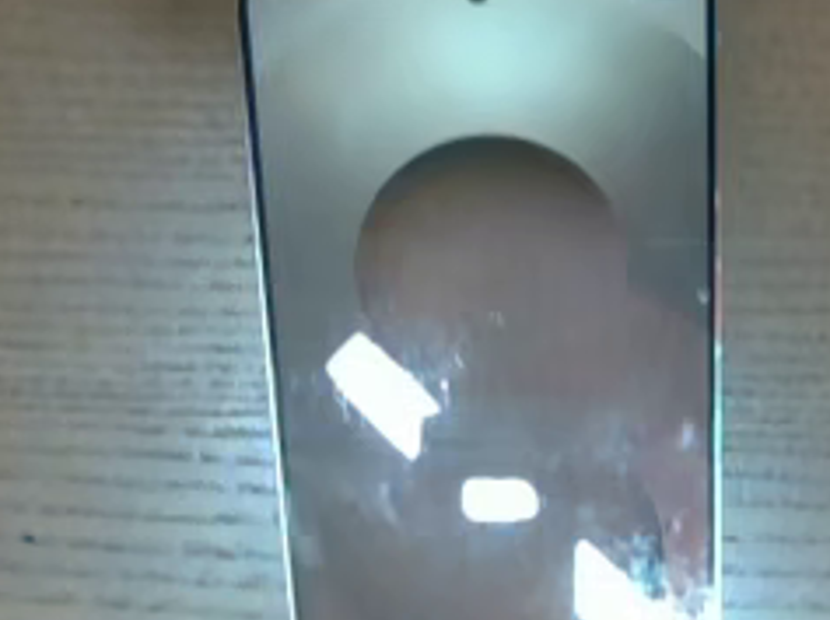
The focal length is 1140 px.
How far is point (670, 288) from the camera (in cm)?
19.6
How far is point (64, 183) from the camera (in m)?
0.195
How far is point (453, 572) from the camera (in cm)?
20.5
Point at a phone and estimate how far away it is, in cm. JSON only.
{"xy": [481, 89], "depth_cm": 18.7}
